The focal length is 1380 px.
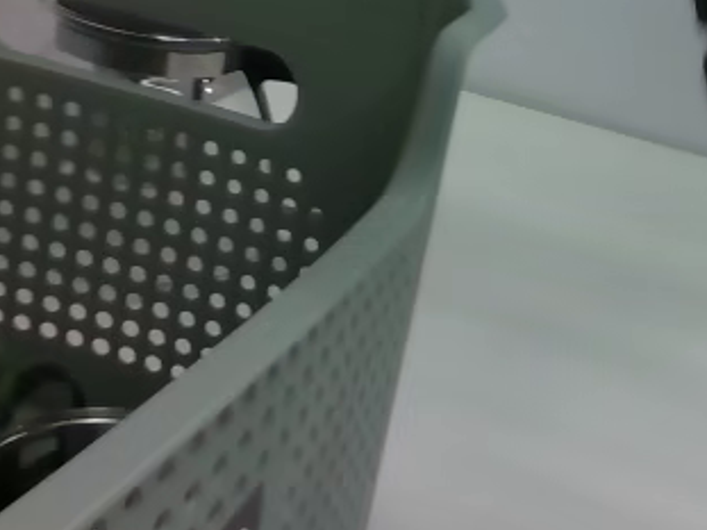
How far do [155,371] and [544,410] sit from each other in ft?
0.55

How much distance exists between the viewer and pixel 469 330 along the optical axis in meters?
0.62

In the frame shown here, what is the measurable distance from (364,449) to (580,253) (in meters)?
0.36

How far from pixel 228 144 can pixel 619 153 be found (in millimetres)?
478

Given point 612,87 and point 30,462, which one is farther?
point 612,87

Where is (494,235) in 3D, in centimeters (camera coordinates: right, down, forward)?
(7.3, -1.5, 72.2)

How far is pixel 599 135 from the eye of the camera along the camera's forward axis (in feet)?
2.95

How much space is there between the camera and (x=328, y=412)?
0.33 metres

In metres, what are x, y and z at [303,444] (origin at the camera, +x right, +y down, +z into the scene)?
(-0.011, 0.040, 0.313)

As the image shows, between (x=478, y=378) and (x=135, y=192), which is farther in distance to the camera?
(x=478, y=378)

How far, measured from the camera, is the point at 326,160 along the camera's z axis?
0.43 metres

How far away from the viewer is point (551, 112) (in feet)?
3.06

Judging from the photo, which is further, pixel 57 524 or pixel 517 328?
pixel 517 328

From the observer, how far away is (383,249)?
30.6 cm

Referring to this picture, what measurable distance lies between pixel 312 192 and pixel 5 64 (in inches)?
4.41

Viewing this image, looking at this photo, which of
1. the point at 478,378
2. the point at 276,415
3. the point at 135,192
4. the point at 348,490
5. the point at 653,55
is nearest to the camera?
the point at 276,415

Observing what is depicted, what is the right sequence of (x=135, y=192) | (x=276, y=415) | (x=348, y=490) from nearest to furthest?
(x=276, y=415) < (x=348, y=490) < (x=135, y=192)

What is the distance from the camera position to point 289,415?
296mm

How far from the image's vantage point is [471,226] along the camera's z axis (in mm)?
727

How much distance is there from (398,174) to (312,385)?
59mm

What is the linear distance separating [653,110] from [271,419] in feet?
2.20

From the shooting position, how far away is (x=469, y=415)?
55.0 centimetres

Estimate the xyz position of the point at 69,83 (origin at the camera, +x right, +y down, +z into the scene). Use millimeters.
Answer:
(-92, -59, 458)
